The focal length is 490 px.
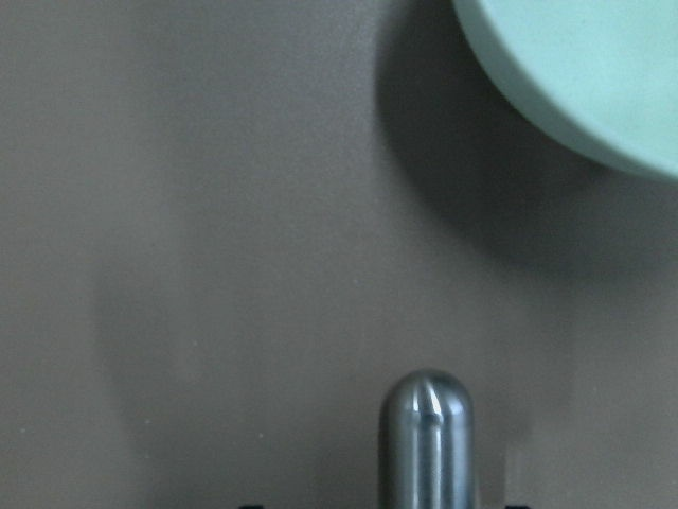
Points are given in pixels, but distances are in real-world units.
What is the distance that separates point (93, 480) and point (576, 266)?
0.169 meters

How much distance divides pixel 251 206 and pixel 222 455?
8.0cm

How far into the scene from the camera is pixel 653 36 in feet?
0.486

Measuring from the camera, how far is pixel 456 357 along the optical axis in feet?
0.511

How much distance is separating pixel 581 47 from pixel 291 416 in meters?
0.144

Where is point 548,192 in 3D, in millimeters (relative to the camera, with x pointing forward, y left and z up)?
(154, -65, 19)

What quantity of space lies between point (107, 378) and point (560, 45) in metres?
0.174

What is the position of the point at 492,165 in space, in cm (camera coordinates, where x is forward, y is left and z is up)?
(15.4, -4.8, 2.7)

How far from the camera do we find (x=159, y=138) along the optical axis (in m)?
0.153

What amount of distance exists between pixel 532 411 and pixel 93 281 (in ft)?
0.477

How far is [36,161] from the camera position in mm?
153

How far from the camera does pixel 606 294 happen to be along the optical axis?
0.510 ft

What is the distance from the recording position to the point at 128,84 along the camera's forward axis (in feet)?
0.500

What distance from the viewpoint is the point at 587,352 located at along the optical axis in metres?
0.156

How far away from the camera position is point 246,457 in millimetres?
157

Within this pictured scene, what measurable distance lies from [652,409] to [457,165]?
100 millimetres

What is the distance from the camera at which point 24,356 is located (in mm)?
155

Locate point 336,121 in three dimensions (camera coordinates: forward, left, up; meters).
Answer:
(0.153, 0.001, 0.041)
